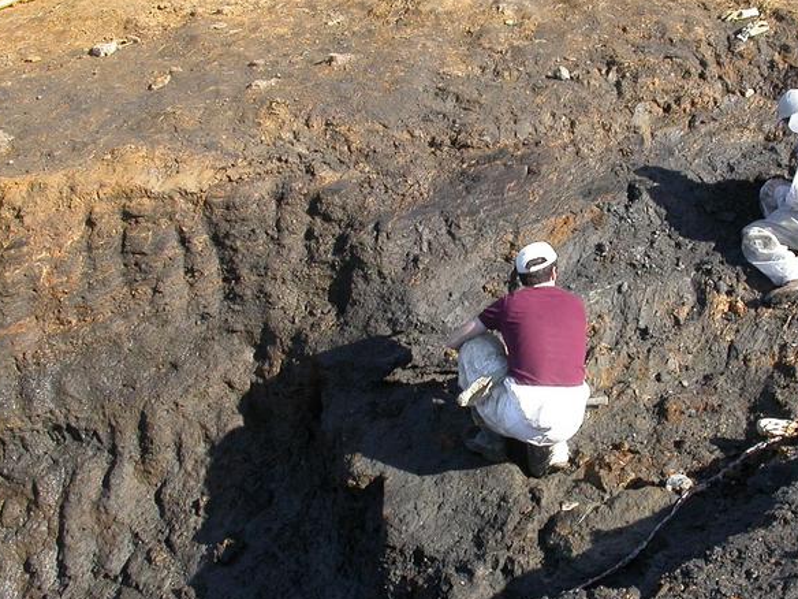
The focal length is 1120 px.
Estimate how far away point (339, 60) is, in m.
7.086
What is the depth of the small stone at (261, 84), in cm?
693.4
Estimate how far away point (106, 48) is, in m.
7.516
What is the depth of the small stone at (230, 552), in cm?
644.9
